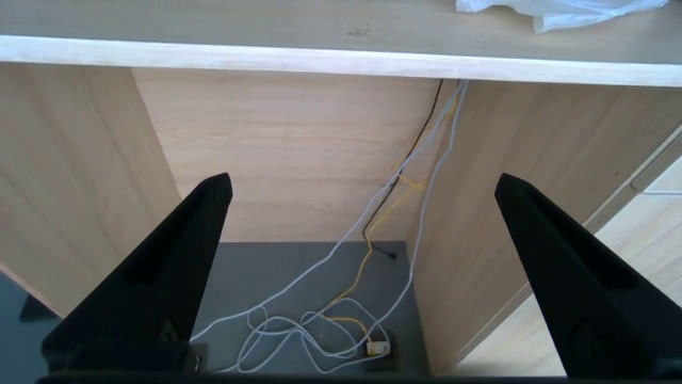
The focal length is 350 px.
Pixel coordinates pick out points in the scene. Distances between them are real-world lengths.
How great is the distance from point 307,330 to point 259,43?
3.215 ft

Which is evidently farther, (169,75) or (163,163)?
(163,163)

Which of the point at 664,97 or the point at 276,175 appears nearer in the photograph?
the point at 664,97

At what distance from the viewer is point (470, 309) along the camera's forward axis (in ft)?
2.590

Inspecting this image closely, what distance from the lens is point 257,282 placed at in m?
1.156

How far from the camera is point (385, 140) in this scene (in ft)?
3.075

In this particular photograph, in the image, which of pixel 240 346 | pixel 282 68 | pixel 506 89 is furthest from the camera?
pixel 240 346

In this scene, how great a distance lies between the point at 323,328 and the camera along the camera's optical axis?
1.081 meters

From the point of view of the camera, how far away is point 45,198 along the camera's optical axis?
529 millimetres

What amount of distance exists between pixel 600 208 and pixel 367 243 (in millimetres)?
858

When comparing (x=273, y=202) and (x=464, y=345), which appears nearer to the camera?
(x=464, y=345)

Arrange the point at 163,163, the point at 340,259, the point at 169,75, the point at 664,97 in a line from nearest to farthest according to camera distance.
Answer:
1. the point at 664,97
2. the point at 169,75
3. the point at 163,163
4. the point at 340,259

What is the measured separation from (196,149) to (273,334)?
57.6cm

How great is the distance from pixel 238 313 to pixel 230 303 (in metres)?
0.041

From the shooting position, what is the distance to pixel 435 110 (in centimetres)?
86.4

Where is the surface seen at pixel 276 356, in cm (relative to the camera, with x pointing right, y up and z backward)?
(-18.9, -45.7, -102.9)

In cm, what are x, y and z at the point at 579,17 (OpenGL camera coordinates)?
(17.0, 13.0, -25.4)

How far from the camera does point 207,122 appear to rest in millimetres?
872

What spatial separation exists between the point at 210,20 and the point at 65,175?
18.72 inches

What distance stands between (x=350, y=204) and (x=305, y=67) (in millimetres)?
889

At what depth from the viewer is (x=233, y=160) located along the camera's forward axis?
3.163 ft

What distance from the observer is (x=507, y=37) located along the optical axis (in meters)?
0.278

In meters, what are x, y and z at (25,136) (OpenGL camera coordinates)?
(-0.445, 0.088, -0.498)
